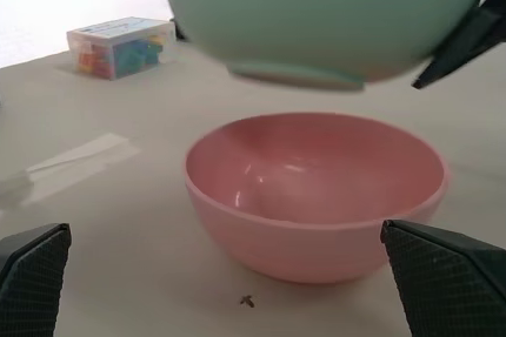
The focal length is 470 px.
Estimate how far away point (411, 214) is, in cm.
18.7
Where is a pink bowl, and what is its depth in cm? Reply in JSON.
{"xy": [315, 196], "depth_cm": 30.2}
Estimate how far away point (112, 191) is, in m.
0.353
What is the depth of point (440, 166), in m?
0.218
